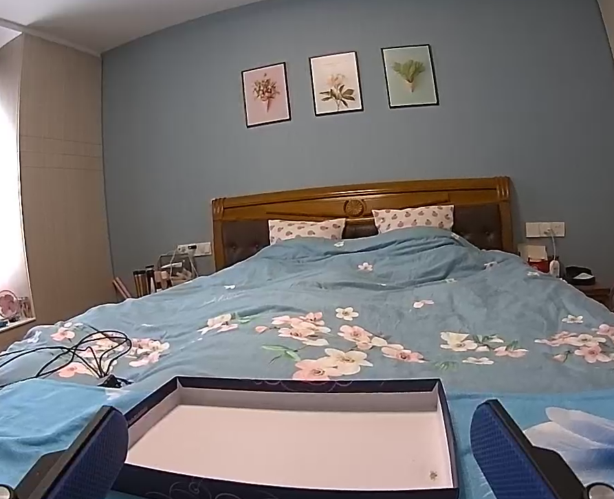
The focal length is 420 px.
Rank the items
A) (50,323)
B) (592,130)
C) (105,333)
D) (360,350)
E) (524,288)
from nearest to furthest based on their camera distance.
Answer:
(360,350) < (105,333) < (524,288) < (592,130) < (50,323)

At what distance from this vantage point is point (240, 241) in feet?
8.420

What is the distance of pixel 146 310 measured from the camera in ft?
4.433

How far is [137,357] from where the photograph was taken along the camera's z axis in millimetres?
953

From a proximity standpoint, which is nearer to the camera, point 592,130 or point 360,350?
point 360,350

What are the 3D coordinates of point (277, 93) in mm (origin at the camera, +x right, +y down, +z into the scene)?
(-180, -984, 2535)

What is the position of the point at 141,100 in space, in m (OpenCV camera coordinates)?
(-1.186, -1.110, 2.789)

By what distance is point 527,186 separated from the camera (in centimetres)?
220.6

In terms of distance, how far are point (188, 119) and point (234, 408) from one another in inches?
102.95

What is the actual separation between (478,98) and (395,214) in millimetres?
891

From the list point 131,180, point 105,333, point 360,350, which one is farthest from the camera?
point 131,180

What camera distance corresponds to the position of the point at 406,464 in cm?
30.3

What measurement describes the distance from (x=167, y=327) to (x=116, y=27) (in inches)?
96.11

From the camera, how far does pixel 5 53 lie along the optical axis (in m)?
2.110

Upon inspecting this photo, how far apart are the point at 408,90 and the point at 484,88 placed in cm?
46.1

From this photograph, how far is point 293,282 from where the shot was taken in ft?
4.819

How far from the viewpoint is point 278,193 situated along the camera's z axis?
2530mm

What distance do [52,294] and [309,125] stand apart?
6.384 feet

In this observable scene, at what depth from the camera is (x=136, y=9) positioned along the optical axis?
91.20 inches

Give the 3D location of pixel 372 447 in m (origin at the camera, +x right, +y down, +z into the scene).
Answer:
(0.058, 0.171, 0.336)

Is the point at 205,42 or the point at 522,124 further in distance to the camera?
the point at 205,42

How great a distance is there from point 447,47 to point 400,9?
37.7 centimetres

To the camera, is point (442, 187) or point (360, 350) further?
point (442, 187)
